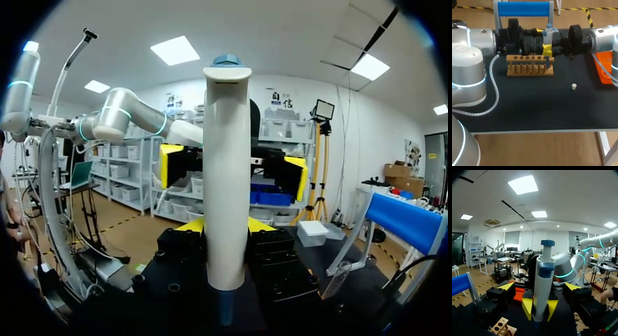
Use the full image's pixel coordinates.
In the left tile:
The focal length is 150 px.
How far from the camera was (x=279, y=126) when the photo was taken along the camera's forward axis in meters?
1.754

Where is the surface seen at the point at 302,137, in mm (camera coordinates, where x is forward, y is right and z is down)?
(1678, 957, -335)

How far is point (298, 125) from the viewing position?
1686mm

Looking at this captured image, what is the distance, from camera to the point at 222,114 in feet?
0.222

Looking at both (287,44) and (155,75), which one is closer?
(287,44)

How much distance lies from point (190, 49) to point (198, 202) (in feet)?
7.742

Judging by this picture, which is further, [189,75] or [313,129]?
[189,75]

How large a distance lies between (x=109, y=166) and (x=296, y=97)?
3.965 metres

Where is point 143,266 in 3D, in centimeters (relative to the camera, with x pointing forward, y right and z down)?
(100.7, -82.2, 100.9)

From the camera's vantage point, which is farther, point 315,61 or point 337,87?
point 337,87

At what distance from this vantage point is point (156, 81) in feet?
8.449

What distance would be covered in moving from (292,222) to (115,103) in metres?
1.987

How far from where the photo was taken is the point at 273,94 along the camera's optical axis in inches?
88.33

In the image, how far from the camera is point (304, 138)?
167.4 centimetres

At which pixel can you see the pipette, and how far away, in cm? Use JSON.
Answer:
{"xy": [226, 175], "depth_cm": 7.2}

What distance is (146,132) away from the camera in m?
2.230

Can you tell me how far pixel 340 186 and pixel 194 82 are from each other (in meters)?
3.332

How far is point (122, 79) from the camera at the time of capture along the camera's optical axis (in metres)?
2.214
